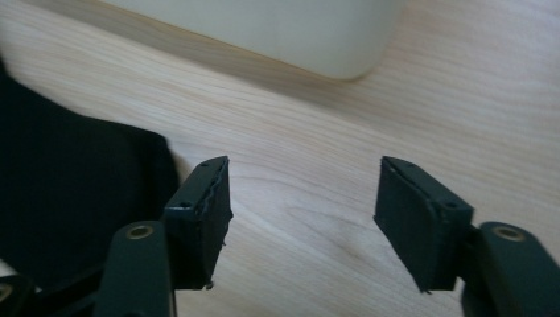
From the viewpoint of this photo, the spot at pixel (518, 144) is 15.5 cm away.
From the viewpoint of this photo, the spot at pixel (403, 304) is 12.7 cm away.
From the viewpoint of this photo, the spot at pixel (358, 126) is 16.5 cm away.
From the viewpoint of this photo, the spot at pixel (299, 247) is 14.0 cm away.
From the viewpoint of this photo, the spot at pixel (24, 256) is 14.5 cm away.
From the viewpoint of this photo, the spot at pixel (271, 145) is 16.4 cm away.
